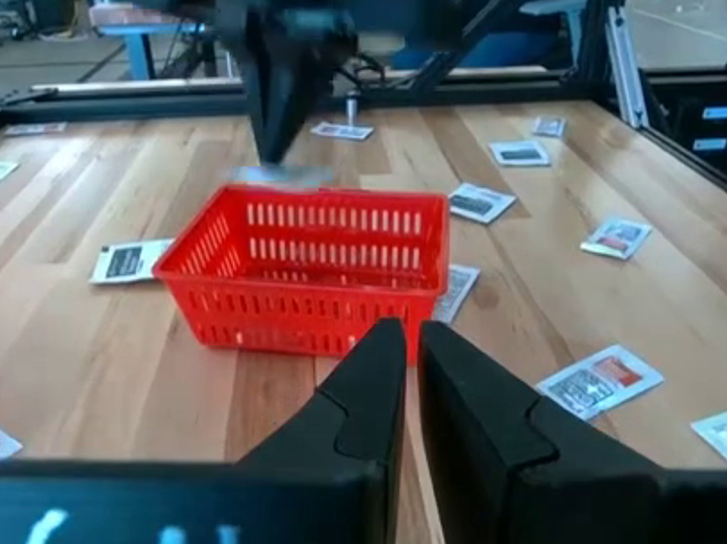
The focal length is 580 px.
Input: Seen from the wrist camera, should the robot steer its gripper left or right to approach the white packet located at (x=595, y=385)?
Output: right
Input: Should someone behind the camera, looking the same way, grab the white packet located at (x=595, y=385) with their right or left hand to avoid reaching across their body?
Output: right
